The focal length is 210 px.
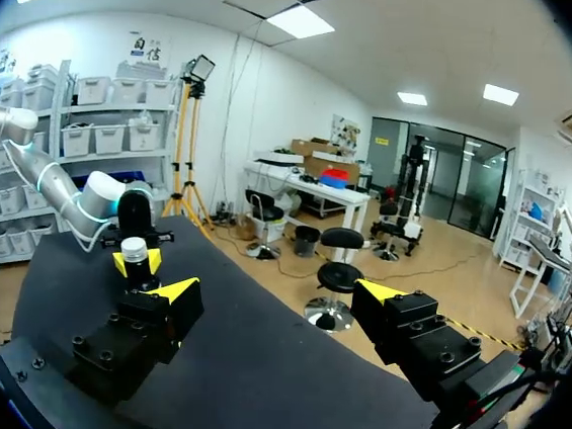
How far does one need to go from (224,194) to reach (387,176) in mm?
4204

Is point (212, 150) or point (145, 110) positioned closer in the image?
point (145, 110)

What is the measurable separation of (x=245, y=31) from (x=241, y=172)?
77.38 inches

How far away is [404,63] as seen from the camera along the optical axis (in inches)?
81.59

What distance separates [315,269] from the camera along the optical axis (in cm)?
198.2

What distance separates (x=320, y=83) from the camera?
129.56 inches

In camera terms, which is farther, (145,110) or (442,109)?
(442,109)

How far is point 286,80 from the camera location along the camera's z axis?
2781 mm

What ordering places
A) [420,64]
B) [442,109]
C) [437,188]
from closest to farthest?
[420,64] → [442,109] → [437,188]

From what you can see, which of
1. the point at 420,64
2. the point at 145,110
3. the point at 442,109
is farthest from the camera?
the point at 442,109

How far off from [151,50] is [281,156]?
197.5 centimetres

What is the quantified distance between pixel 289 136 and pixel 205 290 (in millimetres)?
3097

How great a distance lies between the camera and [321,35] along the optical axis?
1.934m

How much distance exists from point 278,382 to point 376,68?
3.698 metres

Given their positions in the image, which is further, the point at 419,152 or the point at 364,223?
the point at 364,223

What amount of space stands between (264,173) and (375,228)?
1.690 metres

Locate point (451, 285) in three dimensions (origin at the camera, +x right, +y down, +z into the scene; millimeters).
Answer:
(1857, 808, 1765)

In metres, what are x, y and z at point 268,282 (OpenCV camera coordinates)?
(-0.142, 0.573, 1.725)

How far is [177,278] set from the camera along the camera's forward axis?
1.580ft

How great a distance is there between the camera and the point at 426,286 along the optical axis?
178.4 cm

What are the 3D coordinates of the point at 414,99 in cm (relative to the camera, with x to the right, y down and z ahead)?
(254.2, -222.2, 317.6)

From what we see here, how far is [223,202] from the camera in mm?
2783

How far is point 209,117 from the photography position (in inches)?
87.54
